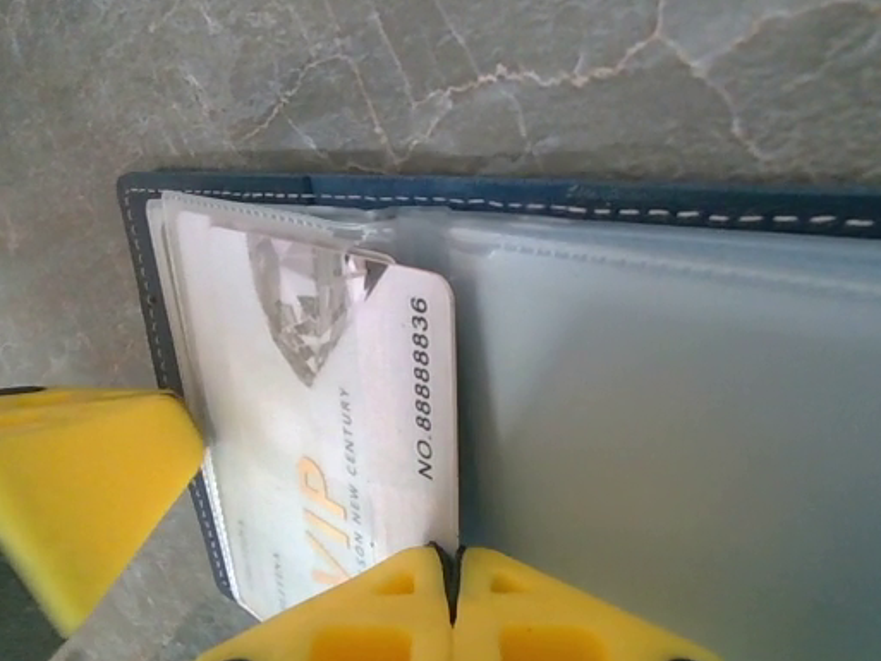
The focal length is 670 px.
does the card holder at [730, 423] fall within 7 cm of gripper tips
True or false? -> True
Is the pale credit card located at the right of the gripper, in this picture? True or false? -> False
Up-down offset from the TCP line to the pale credit card, per the wrist camera? Answer in a sentence. -> The vertical component of the pale credit card's offset from the gripper axis, in the wrist image, is 2.2 cm up.
